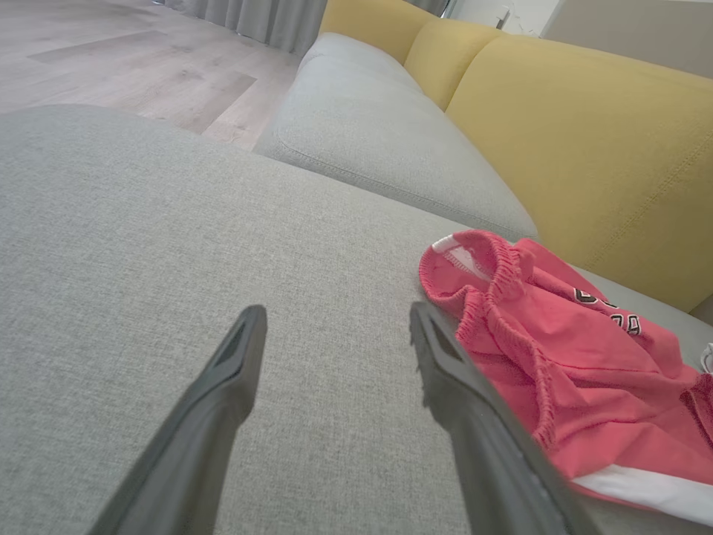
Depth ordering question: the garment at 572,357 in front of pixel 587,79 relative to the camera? Yep.
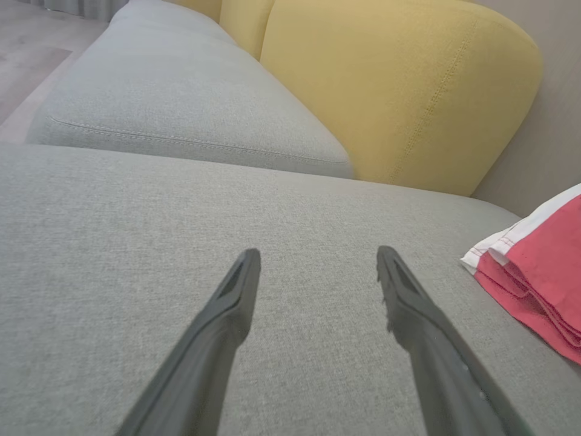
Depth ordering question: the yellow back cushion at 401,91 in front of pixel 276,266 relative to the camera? Nope.
